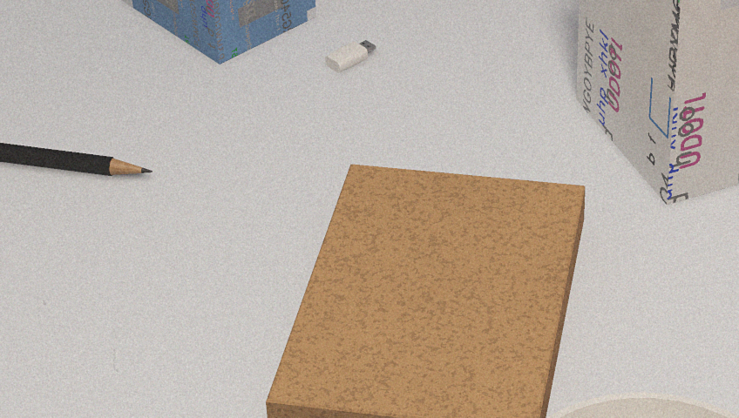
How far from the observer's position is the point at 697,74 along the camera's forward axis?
814 mm

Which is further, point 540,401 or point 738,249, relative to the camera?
point 738,249

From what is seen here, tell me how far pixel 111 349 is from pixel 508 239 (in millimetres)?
171

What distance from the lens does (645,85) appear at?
2.757 ft

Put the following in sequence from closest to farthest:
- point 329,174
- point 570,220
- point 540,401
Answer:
1. point 540,401
2. point 570,220
3. point 329,174

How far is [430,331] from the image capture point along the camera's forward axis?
76.3cm

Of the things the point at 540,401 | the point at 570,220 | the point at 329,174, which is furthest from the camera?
the point at 329,174

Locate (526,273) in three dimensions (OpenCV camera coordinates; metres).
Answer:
(0.064, 0.026, 0.789)

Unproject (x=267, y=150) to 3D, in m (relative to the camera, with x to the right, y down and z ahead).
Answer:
(-0.048, -0.027, 0.897)

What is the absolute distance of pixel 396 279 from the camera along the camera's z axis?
31.06 inches

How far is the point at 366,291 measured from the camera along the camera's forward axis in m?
0.784

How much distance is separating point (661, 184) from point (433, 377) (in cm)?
16.9

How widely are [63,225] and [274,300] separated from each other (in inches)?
4.38

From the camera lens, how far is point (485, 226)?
81.4cm

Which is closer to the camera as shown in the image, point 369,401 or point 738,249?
point 369,401

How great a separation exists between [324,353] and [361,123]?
0.185 metres

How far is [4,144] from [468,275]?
0.242 metres

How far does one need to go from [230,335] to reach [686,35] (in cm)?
22.6

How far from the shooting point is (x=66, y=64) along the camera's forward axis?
961 millimetres

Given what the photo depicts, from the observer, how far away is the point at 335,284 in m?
0.788

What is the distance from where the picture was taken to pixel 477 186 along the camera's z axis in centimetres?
83.6

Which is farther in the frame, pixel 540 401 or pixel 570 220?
pixel 570 220

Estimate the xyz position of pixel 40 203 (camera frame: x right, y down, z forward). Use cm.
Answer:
(-14.9, -0.3, 87.2)
